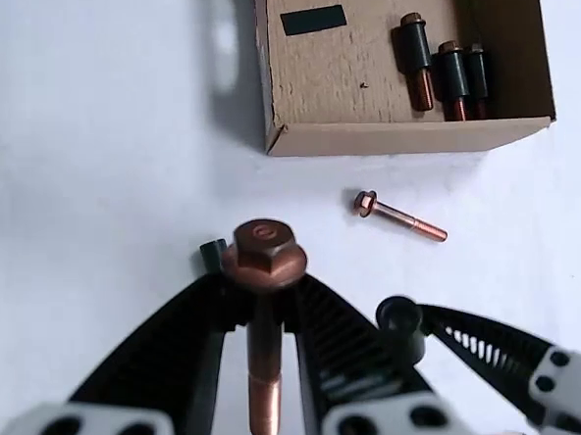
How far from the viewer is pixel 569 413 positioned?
0.14 meters

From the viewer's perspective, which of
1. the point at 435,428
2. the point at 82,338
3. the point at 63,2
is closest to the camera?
the point at 435,428

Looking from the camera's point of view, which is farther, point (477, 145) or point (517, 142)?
point (517, 142)

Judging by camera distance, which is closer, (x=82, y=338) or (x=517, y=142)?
(x=82, y=338)

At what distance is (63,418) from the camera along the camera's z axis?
74 mm

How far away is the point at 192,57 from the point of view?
0.33 m

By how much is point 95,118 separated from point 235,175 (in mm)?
104

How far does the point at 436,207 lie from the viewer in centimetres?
34.6

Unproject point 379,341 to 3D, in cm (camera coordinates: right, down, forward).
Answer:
(2.0, 2.8, 10.0)

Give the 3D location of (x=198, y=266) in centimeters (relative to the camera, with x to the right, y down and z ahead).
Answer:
(-6.3, 3.4, 30.5)

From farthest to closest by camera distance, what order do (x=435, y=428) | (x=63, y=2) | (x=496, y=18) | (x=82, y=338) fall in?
(x=496, y=18) → (x=63, y=2) → (x=82, y=338) → (x=435, y=428)

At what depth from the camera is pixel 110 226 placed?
0.30 metres

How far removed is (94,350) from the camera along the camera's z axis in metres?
0.28

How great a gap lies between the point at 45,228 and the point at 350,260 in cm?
21.0

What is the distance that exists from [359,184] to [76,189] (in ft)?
0.66

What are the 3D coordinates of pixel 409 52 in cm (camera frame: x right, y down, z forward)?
(9.3, -12.9, 34.7)

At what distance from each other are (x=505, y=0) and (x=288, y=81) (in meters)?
0.18

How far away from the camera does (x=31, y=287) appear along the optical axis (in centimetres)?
28.2

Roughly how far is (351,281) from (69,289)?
0.19m

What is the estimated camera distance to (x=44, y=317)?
0.28 meters

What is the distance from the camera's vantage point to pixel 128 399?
0.08m

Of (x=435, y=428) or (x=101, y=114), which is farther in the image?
(x=101, y=114)

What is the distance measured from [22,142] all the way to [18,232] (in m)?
0.06
